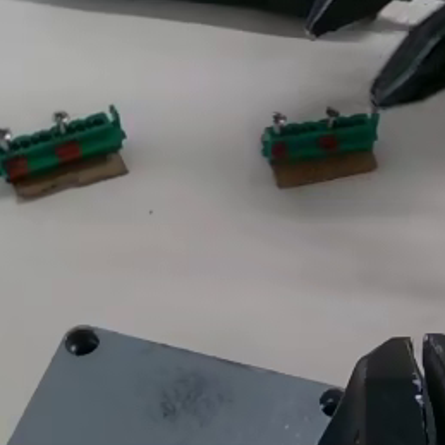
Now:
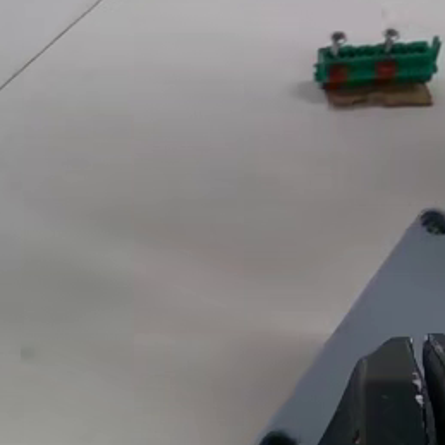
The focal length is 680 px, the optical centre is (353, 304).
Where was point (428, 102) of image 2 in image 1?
[124, 170]
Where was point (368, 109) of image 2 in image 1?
[61, 193]
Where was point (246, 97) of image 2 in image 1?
out of view
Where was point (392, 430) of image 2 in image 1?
on the gripper
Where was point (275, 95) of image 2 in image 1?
out of view
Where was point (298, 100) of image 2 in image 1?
out of view
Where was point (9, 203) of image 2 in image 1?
out of view
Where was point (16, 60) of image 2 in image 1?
out of view
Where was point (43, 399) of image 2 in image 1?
out of view
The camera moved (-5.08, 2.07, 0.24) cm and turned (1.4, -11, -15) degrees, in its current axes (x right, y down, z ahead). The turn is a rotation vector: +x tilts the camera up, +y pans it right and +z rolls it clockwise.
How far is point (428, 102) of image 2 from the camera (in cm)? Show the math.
In image 1: (124, 170)
Lens distortion: small
Corrected for the turn = (124, 170) rotated by (-1.4, 11, 15) degrees = (299, 156)
Shift in x = 299 − 428 = -129 px
Pixels from centre = 299 − 353 = -54 px
Depth = (focal length × move right − pixels from centre × move ahead) / shift = (680 × (-5.08) − (-54) × 0.24) / (-129) = (-3454.4 − (-12.96)) / (-129) = -3441.44 / (-129) = 26.7 cm
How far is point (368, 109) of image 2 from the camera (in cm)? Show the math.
In image 1: (61, 193)
Lens distortion: small
Corrected for the turn = (61, 193) rotated by (-1.4, 11, 15) degrees = (238, 165)
Shift in x = 238 − 368 = -130 px
Pixels from centre = 238 − 353 = -115 px
Depth = (focal length × move right − pixels from centre × move ahead) / shift = (680 × (-5.08) − (-115) × 0.24) / (-130) = (-3454.4 − (-27.6)) / (-130) = -3426.8 / (-130) = 26.4 cm
